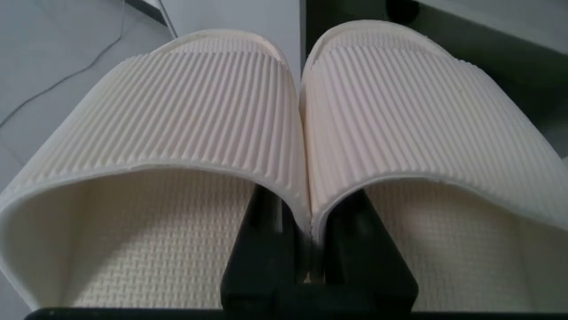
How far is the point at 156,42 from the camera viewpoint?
3.448 ft

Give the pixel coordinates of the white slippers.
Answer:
(302, 152)

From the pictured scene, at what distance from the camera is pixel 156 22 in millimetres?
961
